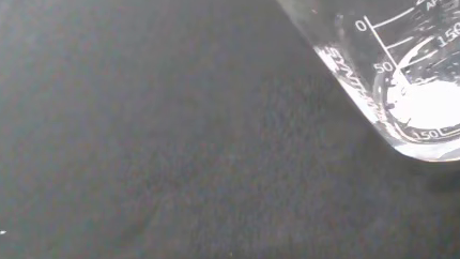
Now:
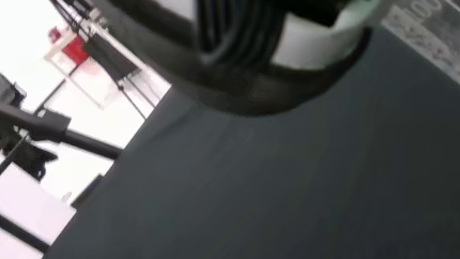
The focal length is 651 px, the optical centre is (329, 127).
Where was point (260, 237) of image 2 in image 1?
[81, 104]
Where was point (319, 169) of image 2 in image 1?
[140, 38]
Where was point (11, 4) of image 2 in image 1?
out of view
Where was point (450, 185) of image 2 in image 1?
[271, 65]
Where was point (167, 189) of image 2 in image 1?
out of view
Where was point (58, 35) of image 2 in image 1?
out of view
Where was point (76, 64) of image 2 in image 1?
out of view
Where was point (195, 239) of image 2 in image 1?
[5, 103]
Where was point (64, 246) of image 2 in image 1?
out of view
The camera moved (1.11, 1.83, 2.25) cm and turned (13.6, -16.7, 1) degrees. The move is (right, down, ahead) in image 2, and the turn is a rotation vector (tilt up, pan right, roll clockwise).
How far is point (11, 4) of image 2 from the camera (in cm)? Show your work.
Match in image 1: out of view, so can't triangulate
Depth ≈ 533.4 cm
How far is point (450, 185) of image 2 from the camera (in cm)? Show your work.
Match in image 1: (271, 65)
Lens distortion: small
With the camera's turn undone = (271, 65) rotated by (-13.6, 16.7, -1) degrees = (464, 221)
Parallax in y = 221 − 185 = 36 px
Pixels from centre = 221 − 127 = 94 px
Depth = (focal length × move down − pixels from centre × move ahead) ÷ parallax = (651 × 1.83 − 94 × 2.25) ÷ 36 = (1191.33 − 211.5) ÷ 36 = 979.83 ÷ 36 = 27.2 cm
